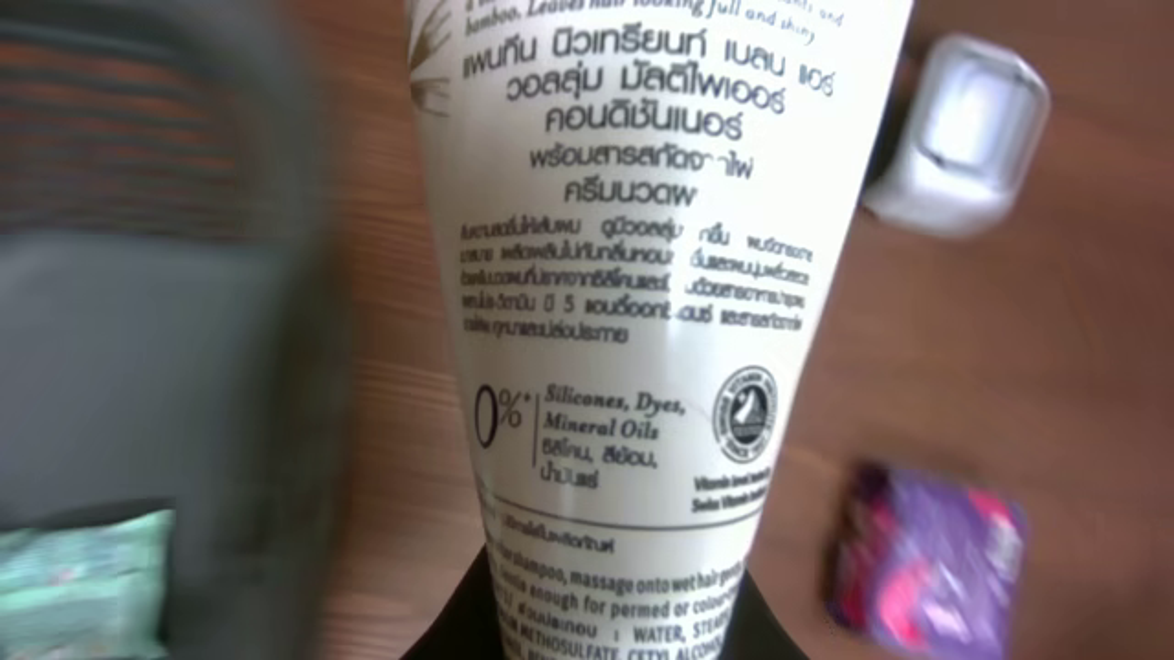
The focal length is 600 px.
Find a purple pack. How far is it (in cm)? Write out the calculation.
Location: (930, 543)
Edge pixels: (841, 550), (1014, 579)
Size in pixels = √((1014 − 841)² + (579 − 550)²) = 175 px
Real size ≈ 12.5 cm
Distance = focal length × real size ÷ size in pixels = 600 × 12.5 ÷ 175 = 42.9 cm
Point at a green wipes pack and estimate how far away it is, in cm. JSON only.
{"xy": [79, 574], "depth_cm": 34.4}
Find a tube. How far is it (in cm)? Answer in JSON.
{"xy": [646, 127], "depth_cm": 5.1}
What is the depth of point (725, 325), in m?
0.054
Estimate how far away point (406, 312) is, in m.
0.435
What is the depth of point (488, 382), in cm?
6.1
